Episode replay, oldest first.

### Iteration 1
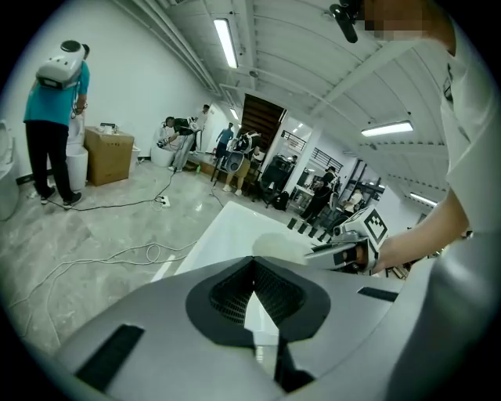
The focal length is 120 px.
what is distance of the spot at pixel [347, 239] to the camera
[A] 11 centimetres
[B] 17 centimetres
[B]

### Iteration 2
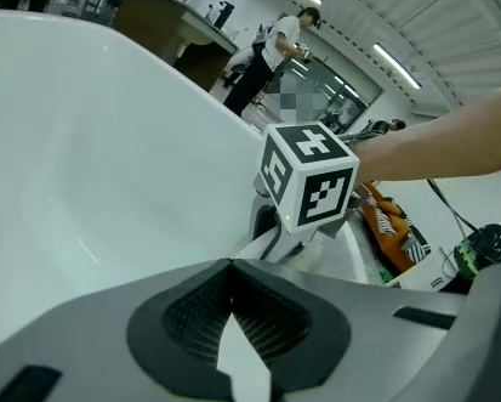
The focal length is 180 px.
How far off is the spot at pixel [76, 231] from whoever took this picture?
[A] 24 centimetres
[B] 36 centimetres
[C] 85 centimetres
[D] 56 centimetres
[B]
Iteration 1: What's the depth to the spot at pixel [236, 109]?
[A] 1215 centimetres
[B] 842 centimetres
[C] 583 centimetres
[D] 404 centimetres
[D]
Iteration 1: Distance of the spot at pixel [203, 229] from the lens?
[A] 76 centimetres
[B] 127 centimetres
[B]
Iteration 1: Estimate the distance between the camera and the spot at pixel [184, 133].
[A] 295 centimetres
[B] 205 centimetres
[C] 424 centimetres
[B]
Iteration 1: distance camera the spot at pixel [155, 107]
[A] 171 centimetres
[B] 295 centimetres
[A]
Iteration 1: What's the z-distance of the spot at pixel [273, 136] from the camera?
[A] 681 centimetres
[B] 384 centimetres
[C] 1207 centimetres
[B]
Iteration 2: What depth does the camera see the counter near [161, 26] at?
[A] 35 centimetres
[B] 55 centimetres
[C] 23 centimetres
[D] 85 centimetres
[B]
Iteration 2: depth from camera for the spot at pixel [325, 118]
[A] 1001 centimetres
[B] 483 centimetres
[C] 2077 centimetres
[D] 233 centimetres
[B]
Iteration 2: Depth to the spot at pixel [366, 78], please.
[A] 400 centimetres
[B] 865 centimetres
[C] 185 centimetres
[A]
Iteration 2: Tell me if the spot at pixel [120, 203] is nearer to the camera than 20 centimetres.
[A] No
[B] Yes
[A]
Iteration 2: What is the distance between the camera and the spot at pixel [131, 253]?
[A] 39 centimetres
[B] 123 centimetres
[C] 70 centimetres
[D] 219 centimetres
[A]
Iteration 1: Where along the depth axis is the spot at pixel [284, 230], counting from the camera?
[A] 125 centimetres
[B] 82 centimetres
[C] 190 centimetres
[B]
